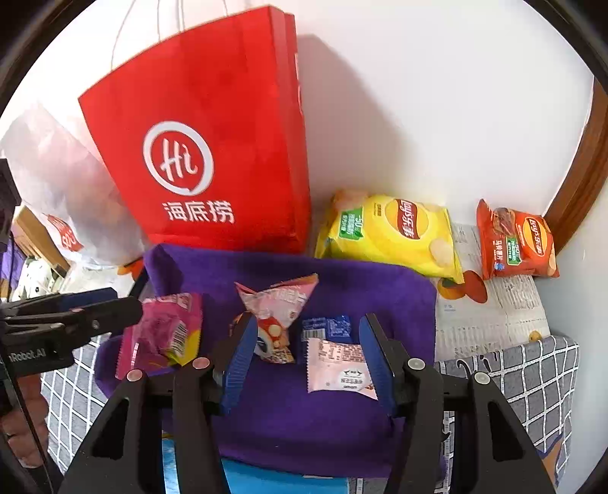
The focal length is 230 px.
How far is the small blue packet located at (328, 325) from me, looking through this camera, in mm? Number only.

218

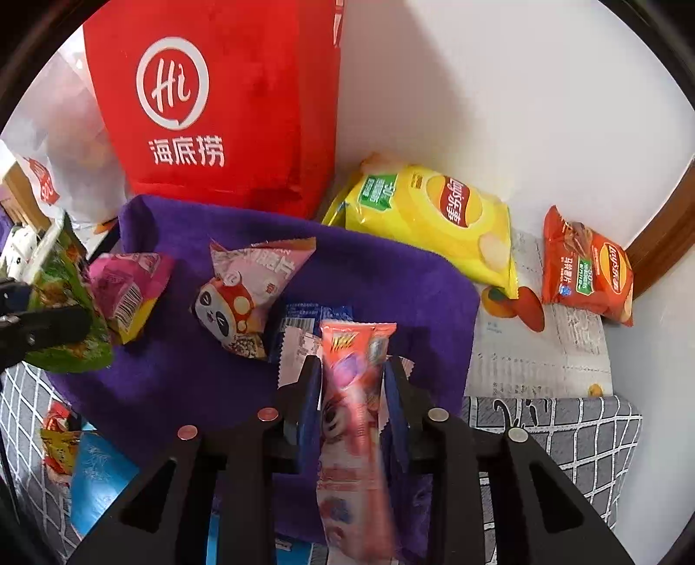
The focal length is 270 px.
How far is the spot at (207, 165) from me, looking through this camera, in mm? Number only.

180

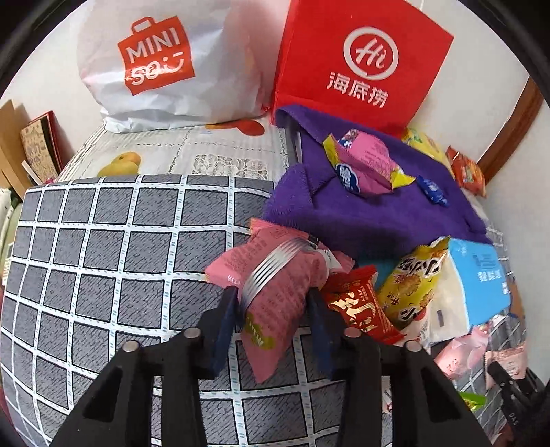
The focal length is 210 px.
How far is the grey checked cloth located at (103, 258) from me, looking through this camera, in mm? Number only.

126

